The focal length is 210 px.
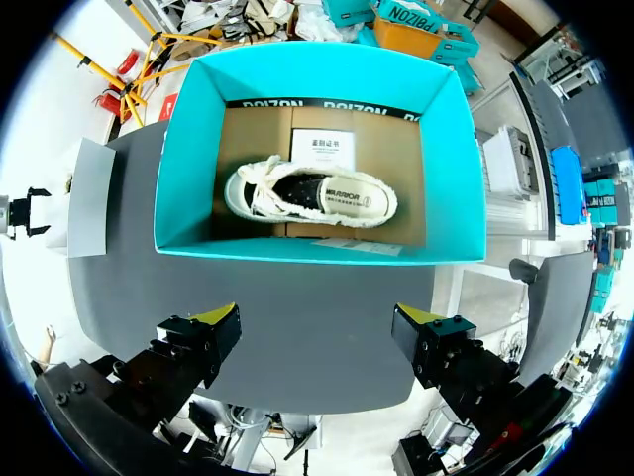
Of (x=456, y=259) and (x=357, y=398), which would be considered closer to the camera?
(x=456, y=259)

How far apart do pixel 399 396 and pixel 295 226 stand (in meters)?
0.46

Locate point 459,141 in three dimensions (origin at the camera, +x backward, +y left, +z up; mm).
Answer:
(-232, -206, 138)

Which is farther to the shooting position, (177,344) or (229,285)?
(229,285)

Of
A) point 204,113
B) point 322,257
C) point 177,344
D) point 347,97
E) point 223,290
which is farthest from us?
point 223,290

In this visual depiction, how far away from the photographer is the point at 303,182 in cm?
27.5

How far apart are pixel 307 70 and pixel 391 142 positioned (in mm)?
196

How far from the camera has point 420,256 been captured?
0.23 meters

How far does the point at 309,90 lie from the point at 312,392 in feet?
1.91

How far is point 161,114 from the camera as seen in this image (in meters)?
1.02

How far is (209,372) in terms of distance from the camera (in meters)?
0.07

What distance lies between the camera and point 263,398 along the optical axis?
0.35 m

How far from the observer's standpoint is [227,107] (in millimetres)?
331

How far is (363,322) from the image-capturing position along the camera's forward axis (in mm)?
352

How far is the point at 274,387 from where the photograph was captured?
1.157ft

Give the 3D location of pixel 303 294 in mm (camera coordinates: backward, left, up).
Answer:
(-350, 25, -100)

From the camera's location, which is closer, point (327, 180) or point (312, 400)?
point (327, 180)

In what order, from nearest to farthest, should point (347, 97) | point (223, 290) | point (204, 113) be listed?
point (204, 113) → point (347, 97) → point (223, 290)

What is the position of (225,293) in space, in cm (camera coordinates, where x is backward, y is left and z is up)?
(-34.9, 17.1, -10.5)

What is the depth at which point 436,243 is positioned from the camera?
1.011ft

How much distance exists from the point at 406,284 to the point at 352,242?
5.62 inches

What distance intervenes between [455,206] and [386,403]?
0.45m

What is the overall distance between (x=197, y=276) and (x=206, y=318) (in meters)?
0.32
